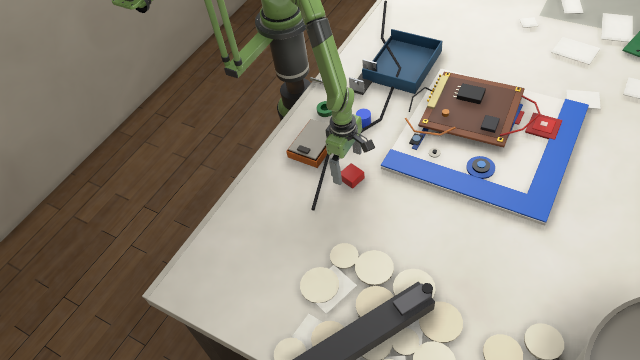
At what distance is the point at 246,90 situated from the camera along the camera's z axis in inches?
112.42

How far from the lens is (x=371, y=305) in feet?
3.967

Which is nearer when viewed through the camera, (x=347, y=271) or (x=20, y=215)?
(x=347, y=271)

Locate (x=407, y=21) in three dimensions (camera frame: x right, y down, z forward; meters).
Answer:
(0.306, -0.554, 1.864)

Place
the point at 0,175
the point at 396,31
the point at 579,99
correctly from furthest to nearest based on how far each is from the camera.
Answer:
the point at 0,175 > the point at 396,31 > the point at 579,99

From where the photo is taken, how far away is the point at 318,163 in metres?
1.485

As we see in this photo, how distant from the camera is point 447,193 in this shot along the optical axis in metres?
1.390

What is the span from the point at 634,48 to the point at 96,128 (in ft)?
7.626

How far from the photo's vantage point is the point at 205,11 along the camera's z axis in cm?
308.6

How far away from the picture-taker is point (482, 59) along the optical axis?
1698mm

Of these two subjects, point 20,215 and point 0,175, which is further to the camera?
point 20,215

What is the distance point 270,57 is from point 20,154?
1.361m

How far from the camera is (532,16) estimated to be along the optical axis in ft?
5.922

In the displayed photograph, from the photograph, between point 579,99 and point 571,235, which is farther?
point 579,99

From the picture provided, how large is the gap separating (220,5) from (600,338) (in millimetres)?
1118

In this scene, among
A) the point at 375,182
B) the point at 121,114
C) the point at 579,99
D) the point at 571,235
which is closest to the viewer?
the point at 571,235

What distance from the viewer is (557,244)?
1263mm

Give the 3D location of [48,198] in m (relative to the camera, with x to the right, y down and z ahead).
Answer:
(-1.287, 0.088, 2.529)

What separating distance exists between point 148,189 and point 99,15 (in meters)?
0.832

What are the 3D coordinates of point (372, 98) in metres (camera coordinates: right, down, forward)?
(0.162, -0.251, 1.642)

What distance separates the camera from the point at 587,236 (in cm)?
126.8

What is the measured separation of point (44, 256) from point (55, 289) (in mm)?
194

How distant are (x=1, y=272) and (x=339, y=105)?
186.8cm
